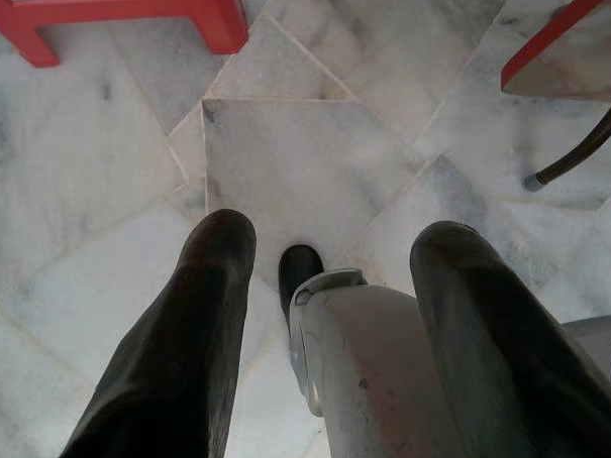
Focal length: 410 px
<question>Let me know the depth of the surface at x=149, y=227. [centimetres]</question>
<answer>63.3 cm.</answer>
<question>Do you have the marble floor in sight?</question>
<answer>Yes.</answer>
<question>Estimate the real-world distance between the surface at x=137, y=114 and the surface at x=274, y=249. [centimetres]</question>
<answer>29.7 cm.</answer>
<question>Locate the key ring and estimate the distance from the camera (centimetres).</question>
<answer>No key ring visible.</answer>
